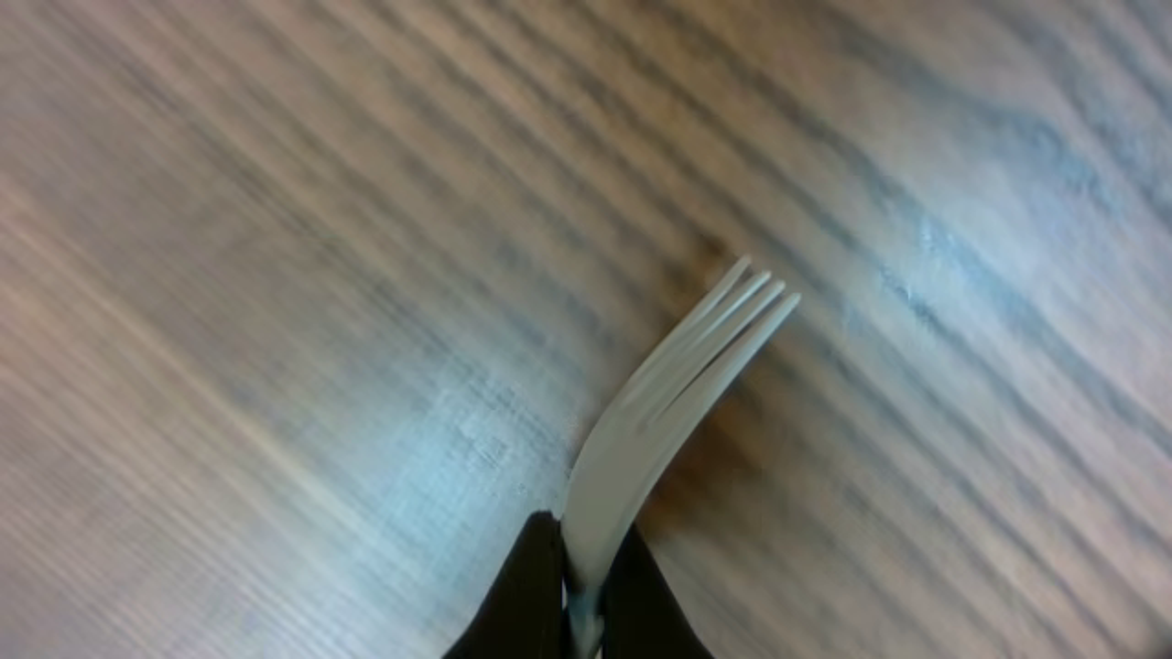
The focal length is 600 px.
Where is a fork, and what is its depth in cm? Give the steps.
Position in the image: (669, 394)
Opposite edges: (571, 579), (749, 270)
Span in pixels = √((749 - 571)² + (579 - 270)²) = 357 px
True span ≈ 5.1 cm
Distance = focal length · true span / span in pixels = 600 · 5.1 / 357 = 8.6 cm
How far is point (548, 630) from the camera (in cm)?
6.0
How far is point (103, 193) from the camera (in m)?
0.104
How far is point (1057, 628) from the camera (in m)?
0.096
